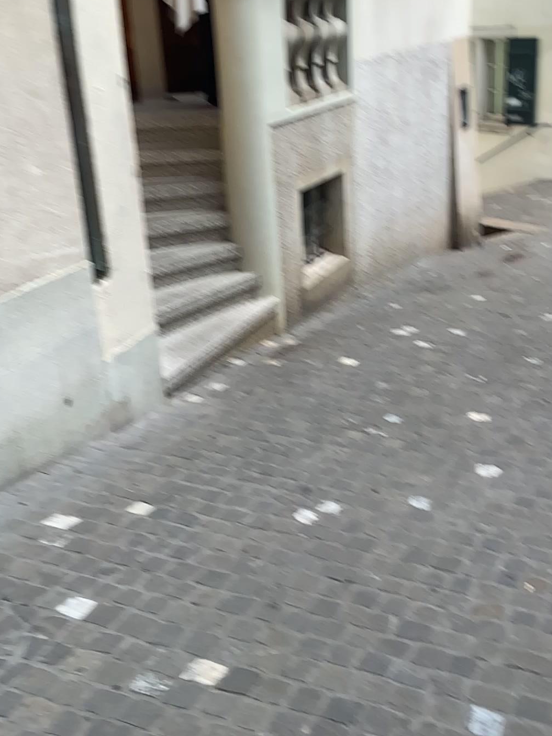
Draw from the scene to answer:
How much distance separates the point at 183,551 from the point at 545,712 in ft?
4.18

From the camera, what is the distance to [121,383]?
4.45 meters

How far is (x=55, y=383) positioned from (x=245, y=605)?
1.59 m

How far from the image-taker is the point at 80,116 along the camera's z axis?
12.6ft

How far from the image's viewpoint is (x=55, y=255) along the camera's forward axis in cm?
379

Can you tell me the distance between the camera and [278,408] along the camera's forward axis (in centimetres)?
440

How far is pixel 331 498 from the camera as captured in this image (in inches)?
135

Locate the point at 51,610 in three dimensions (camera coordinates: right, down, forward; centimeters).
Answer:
(-67, 72, 268)

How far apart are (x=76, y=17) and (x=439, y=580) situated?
273cm

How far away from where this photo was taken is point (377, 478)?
11.9 feet

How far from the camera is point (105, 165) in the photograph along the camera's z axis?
4025 mm

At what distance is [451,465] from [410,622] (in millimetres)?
1197

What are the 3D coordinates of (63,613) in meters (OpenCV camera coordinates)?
(-0.63, 0.73, 2.66)

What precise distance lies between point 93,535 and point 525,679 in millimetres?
1516

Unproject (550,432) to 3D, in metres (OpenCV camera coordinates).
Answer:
(1.29, 0.31, 4.12)

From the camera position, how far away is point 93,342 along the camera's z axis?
4136 mm

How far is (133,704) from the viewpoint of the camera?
2.29 meters
